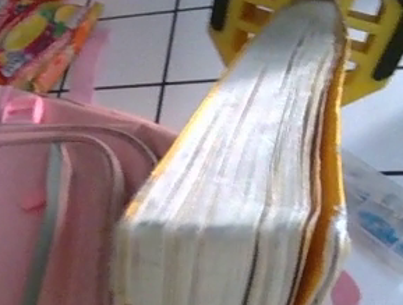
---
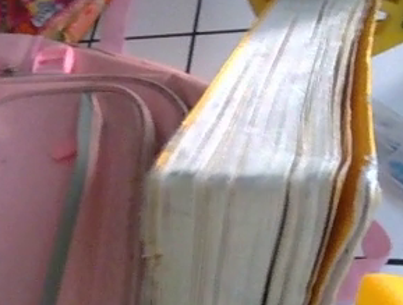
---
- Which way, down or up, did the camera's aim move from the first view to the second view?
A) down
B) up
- A
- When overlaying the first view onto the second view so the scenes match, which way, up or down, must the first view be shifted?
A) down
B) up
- B
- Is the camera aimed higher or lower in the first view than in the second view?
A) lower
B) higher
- B
